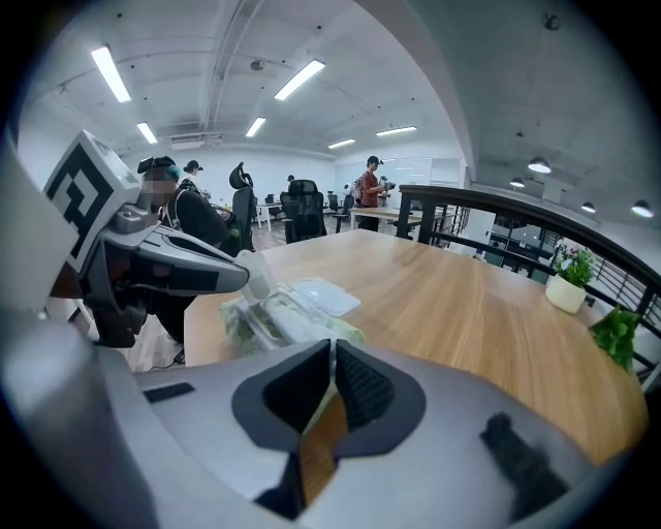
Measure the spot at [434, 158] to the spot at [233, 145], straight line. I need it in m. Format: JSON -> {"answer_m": 6.22}
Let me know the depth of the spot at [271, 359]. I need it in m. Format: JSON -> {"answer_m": 0.07}
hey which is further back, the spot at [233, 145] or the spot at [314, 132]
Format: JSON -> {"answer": "spot at [314, 132]"}
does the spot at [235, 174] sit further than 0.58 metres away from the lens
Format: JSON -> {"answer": true}
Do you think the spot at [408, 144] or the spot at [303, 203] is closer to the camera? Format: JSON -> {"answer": "spot at [303, 203]"}
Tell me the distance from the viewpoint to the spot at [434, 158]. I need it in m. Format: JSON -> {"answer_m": 3.68}
